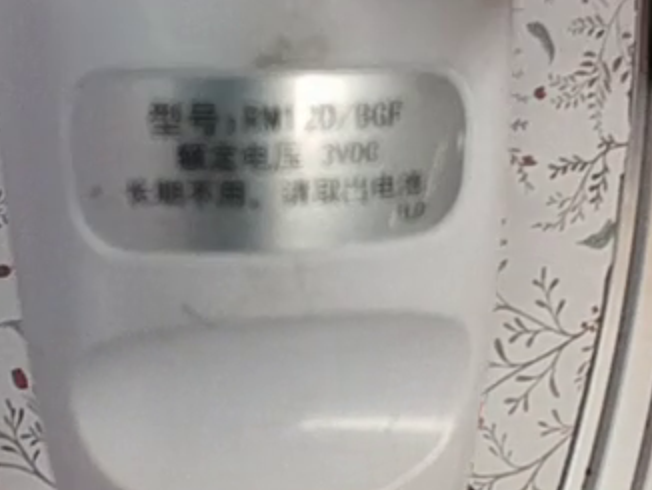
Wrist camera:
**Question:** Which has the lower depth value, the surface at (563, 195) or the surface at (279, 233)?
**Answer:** surface at (279, 233)

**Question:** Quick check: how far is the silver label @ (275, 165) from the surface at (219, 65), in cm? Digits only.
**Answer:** 0.9

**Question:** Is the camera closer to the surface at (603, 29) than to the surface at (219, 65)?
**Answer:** No.

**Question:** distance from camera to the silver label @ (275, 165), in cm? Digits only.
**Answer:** 5.1

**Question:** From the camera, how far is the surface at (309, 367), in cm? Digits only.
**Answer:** 5.8

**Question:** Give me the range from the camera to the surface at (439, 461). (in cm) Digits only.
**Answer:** 6.5

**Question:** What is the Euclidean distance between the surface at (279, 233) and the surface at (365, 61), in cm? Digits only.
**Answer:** 1.5

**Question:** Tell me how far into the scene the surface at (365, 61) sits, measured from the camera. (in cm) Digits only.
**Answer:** 5.0

